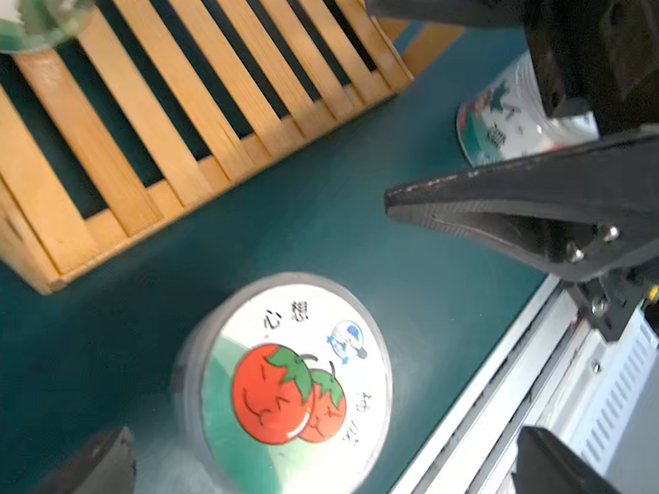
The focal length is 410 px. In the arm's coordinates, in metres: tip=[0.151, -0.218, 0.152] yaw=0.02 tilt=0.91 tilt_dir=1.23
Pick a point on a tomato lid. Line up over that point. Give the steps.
Tomato lid: pixel (285, 395)
Going straight down, the gripper lands at: (256, 415)
Error right in the image ~ 0.011 m
Error up in the image ~ 0.006 m
Image right, in the arm's axes = (cos(yaw), sin(yaw)) = (cos(0.02), sin(0.02)) = (1.000, 0.020)
Image up, in the arm's axes = (-sin(yaw), cos(yaw)) = (-0.020, 1.000)
Move = error right * image right + error up * image up = 0.011 * (1.000, 0.020) + 0.006 * (-0.020, 1.000) = (0.011, 0.006) m
Target = tip + move = (0.151, -0.218) + (0.011, 0.006) = (0.162, -0.212) m
Length of the move = sqrt(0.011**2 + 0.006**2) = 0.013 m
Lined up to begin with (within 0.02 m)? 0.013 < 0.02, so yes
